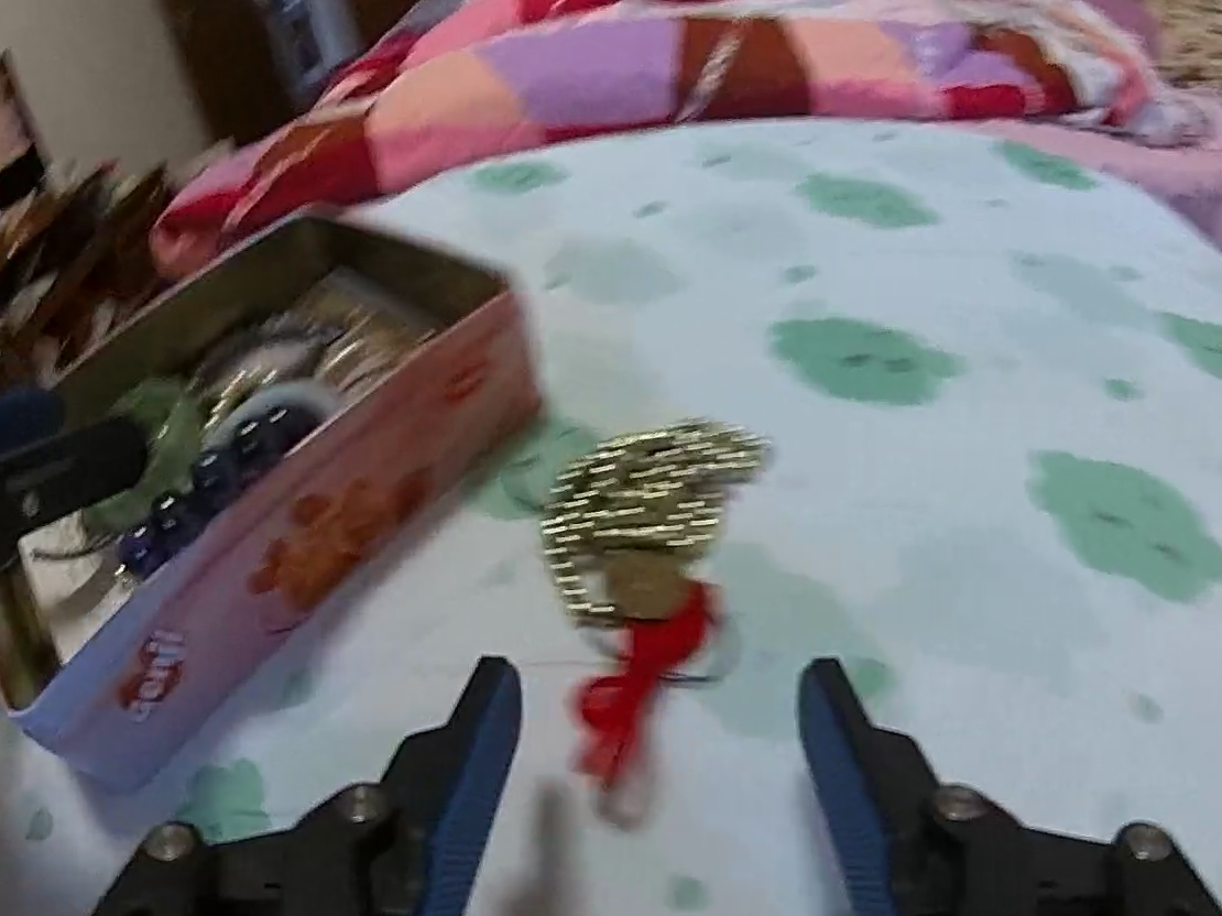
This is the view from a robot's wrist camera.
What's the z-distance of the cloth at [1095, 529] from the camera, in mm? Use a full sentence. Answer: The range from the camera to the cloth at [1095, 529] is 161 mm.
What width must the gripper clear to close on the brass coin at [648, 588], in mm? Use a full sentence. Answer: The estimated width of the brass coin at [648, 588] is 21 mm.
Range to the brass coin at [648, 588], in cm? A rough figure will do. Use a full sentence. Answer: The brass coin at [648, 588] is at a depth of 17 cm.
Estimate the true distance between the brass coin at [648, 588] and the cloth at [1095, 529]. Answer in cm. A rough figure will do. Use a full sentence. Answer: The actual distance between the brass coin at [648, 588] and the cloth at [1095, 529] is close to 13 cm.
